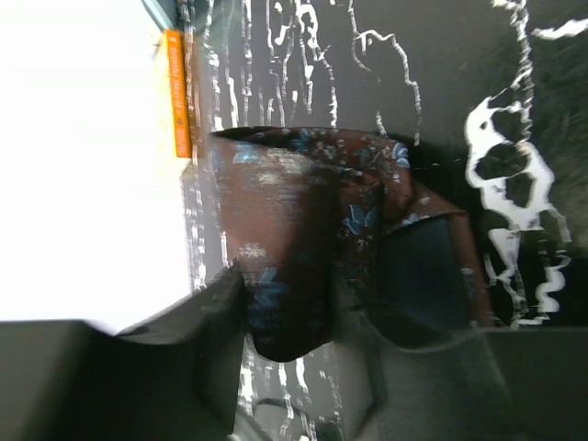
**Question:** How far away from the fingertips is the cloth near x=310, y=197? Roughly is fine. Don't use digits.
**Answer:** Four centimetres.

